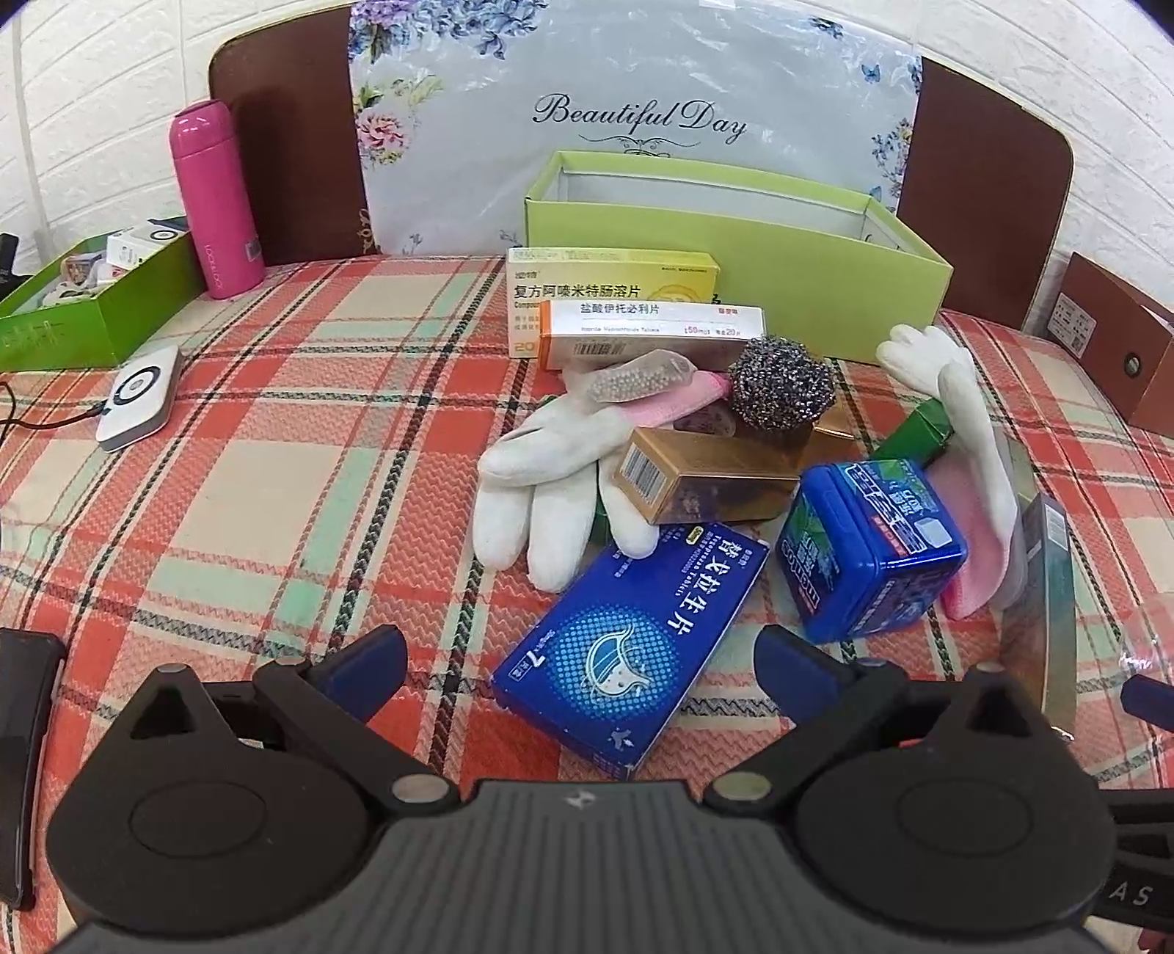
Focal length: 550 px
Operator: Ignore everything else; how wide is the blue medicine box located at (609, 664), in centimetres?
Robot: approximately 5.6 cm
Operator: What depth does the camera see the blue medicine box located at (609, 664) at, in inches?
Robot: approximately 7.0 in
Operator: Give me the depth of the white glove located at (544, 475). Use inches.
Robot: approximately 8.5 in
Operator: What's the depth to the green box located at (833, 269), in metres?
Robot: approximately 0.293 m
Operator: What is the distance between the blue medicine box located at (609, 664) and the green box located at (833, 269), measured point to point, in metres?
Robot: approximately 0.273 m
